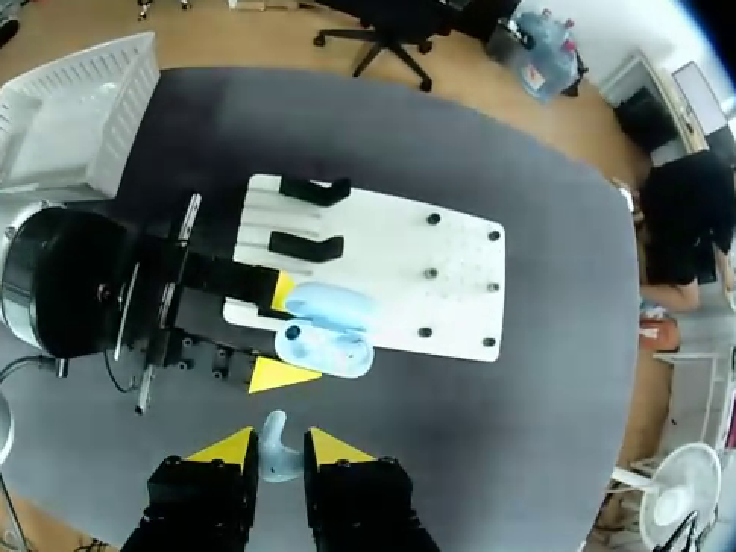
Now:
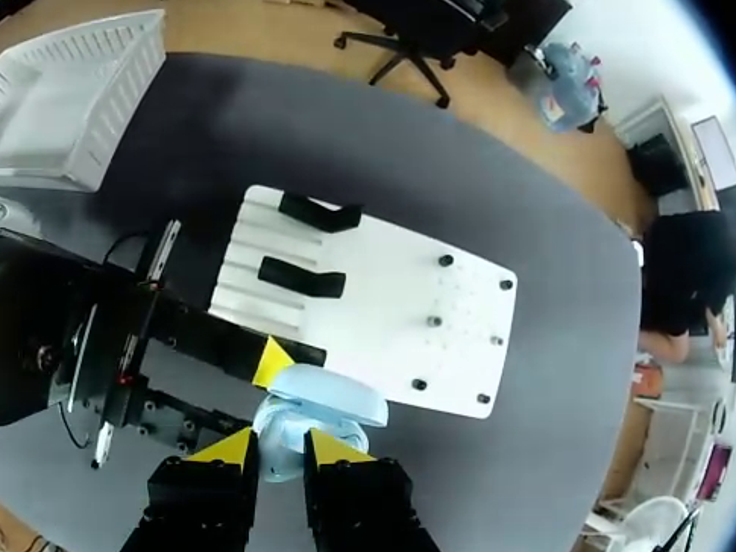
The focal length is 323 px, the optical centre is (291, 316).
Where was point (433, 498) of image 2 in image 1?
[452, 450]
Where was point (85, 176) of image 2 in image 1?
[104, 184]
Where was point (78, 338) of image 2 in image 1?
[122, 296]
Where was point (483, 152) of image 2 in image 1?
[457, 122]
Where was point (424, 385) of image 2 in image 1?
[429, 332]
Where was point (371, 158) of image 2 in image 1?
[355, 140]
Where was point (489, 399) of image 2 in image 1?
[494, 342]
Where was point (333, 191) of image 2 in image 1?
[325, 172]
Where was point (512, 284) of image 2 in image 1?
[499, 234]
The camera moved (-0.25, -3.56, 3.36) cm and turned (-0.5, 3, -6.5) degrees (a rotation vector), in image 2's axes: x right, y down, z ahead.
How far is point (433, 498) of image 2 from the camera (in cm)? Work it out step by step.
Match in image 1: (452, 450)
Lens distortion: too large to triangulate
Estimated depth ≈ 27.8 cm
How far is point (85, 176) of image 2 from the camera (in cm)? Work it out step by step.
Match in image 1: (104, 184)
Lens distortion: too large to triangulate
Estimated depth ≈ 25.2 cm
